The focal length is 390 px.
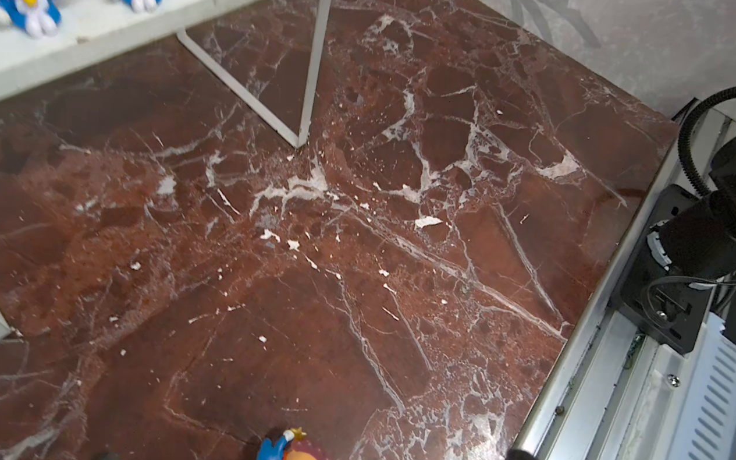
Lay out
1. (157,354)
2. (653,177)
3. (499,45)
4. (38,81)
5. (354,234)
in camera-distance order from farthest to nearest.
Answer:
(499,45), (653,177), (354,234), (157,354), (38,81)

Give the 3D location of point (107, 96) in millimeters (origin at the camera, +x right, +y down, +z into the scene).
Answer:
(-261, -125, 365)

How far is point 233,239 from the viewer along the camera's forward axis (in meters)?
0.32

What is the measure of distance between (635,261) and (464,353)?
208 mm

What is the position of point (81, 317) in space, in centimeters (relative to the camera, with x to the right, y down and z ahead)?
(-20.7, 5.9, 25.3)

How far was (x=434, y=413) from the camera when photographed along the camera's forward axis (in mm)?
292

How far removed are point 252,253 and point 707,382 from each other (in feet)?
1.30

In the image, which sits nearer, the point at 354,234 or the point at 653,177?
the point at 354,234

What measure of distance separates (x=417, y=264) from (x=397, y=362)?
89 millimetres

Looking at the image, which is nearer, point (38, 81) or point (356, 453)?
point (38, 81)

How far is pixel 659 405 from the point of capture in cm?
34.6

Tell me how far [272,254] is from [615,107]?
50.9 cm

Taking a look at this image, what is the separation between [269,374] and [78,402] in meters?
0.13

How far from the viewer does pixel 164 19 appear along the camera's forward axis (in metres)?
0.20

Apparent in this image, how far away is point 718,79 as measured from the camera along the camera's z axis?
616 mm

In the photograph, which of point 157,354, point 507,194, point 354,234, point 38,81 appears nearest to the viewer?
point 38,81

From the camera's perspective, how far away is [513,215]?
423 mm

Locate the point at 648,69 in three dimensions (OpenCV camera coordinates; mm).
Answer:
(402, -217, 652)

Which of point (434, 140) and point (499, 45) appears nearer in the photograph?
point (434, 140)

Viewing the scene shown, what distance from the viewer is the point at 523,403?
1.039 ft

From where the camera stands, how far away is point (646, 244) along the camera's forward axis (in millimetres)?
433

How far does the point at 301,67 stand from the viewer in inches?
18.28

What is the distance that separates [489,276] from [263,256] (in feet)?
0.67
